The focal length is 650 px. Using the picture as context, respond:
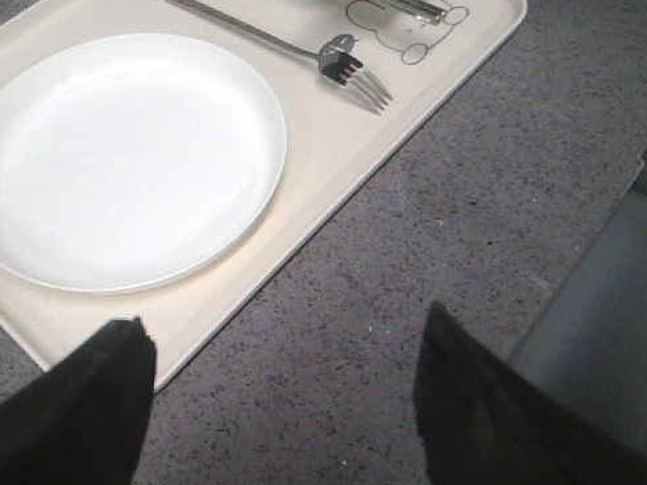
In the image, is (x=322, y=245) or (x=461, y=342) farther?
(x=322, y=245)

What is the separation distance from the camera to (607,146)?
0.384 metres

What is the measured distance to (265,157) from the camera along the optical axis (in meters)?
0.370

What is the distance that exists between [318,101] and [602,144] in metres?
0.167

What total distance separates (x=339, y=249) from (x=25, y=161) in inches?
7.59

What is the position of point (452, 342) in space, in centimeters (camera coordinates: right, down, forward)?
(2.1, 1.6, 10.9)

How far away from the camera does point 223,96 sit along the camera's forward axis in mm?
396

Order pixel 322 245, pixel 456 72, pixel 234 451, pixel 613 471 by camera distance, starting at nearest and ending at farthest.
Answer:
pixel 613 471 < pixel 234 451 < pixel 322 245 < pixel 456 72

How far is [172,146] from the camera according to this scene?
380 mm

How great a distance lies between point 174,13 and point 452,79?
197 mm

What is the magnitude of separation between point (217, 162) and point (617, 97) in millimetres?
243

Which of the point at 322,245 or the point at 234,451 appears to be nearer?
the point at 234,451

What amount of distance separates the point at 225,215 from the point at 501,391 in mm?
275

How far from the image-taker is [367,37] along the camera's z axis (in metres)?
0.432

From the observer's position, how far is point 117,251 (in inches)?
13.48

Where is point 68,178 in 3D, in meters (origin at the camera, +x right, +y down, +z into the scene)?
(-0.147, -0.037, 0.368)

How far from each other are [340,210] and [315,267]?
3.9cm

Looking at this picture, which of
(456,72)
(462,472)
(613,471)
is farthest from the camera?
(456,72)

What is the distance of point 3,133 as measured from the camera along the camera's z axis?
37.7 cm

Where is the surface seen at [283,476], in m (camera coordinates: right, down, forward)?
(-0.018, 0.102, 0.289)

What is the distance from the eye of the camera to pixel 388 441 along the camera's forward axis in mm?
296

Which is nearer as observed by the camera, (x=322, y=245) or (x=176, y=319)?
(x=176, y=319)

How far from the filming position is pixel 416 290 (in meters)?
0.336
